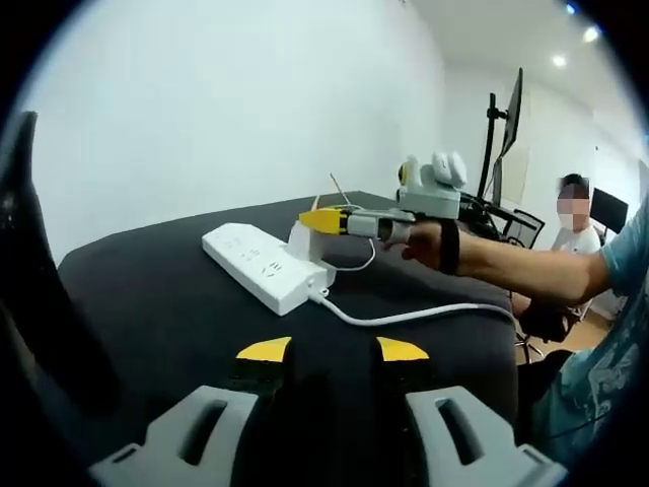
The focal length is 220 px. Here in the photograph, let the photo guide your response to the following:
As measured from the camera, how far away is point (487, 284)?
1.063 feet

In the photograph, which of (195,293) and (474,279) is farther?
(474,279)

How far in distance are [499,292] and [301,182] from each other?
0.69 meters

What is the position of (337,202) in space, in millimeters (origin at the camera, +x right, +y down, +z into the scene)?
(29, -152, 763)

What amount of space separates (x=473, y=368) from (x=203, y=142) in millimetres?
665

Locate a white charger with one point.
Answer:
(301, 242)

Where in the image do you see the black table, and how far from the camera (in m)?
(152, 304), 0.186 m

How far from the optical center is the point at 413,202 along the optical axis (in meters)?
0.21

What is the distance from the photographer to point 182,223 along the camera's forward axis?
0.43 m

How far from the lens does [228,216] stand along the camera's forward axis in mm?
506

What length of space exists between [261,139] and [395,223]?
52.5cm

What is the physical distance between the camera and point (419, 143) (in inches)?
58.31

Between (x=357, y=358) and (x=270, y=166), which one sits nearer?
(x=357, y=358)

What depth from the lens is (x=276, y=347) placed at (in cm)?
9.3

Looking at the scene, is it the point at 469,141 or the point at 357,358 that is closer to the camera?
the point at 357,358

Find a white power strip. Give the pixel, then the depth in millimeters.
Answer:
[266, 268], 247 millimeters

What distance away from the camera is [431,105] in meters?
1.46

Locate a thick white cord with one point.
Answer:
[411,316]

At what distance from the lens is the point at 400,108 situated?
1.08 meters

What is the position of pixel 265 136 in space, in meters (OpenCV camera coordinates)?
(-0.190, -0.321, 0.563)

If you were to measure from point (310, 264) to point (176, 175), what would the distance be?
42.4 cm
